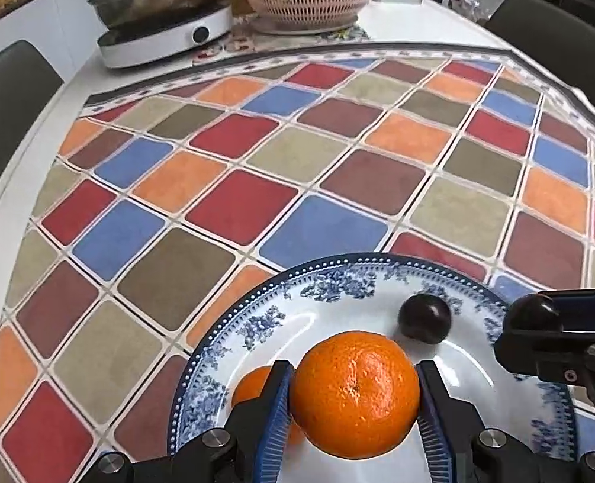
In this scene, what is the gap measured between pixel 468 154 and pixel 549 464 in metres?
0.31

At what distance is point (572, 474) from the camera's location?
0.163ft

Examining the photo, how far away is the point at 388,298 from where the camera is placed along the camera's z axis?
0.685 feet

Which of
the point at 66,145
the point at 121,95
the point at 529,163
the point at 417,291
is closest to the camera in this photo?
the point at 417,291

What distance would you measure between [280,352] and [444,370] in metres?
0.09

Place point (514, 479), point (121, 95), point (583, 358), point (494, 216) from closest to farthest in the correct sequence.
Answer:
point (514, 479) < point (583, 358) < point (494, 216) < point (121, 95)

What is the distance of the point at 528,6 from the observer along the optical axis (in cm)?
54.5

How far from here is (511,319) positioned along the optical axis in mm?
125

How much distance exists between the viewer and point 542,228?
24.6 centimetres

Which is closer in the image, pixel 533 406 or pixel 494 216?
pixel 533 406

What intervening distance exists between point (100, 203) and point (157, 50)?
32.3cm

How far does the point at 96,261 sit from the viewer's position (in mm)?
261

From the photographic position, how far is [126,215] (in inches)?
11.42

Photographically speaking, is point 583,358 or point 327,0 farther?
point 327,0

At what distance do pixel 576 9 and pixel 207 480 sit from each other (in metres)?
1.93

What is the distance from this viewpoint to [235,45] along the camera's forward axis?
54.5cm

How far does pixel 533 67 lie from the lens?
48.7 cm

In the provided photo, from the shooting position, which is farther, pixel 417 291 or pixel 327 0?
pixel 327 0

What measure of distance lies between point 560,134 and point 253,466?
0.46 m

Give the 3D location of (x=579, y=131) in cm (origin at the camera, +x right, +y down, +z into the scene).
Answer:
(35.4, -15.6, 35.1)

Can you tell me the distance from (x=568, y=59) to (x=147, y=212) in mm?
719

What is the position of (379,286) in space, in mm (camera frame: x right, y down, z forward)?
(49, 27, 213)

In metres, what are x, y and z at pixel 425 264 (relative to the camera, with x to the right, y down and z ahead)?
(0.078, 0.014, 0.214)
